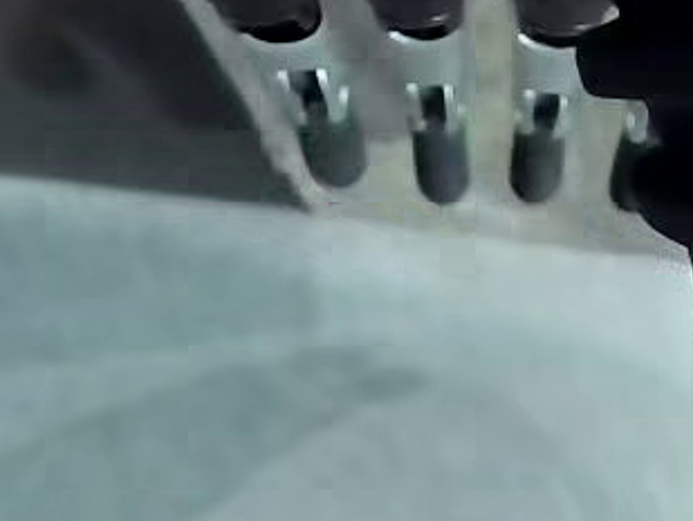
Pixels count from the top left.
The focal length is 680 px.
What's the distance from my viewpoint to the spot at (205,443)?
A: 21 cm
B: 11 cm
C: 38 cm
D: 71 cm
Answer:
A
What's the distance from my viewpoint to the spot at (19,14)?
A: 25 cm
B: 14 cm
Answer:
A
What's the distance from my viewpoint to the spot at (209,326)?
A: 24 cm
B: 207 cm
C: 101 cm
D: 49 cm
Answer:
A
What's the distance from my viewpoint to the spot at (171,227)?
A: 28 cm
B: 17 cm
Answer:
A
